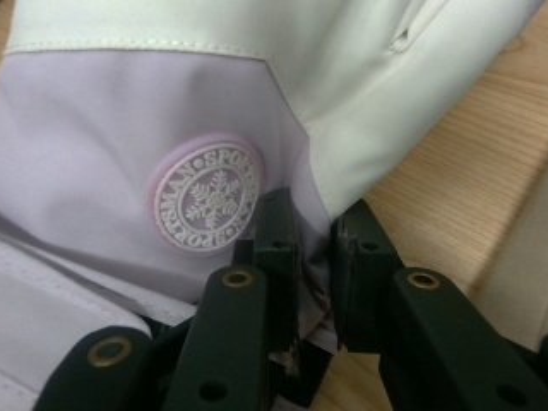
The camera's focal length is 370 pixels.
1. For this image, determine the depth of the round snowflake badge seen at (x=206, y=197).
Roughly 0.081 m.
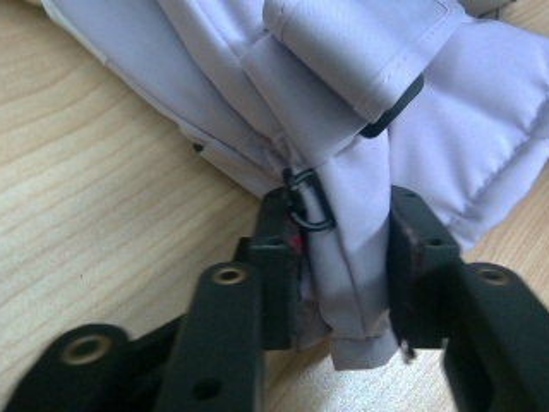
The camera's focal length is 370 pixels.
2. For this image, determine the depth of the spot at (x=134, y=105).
Roughly 0.130 m.
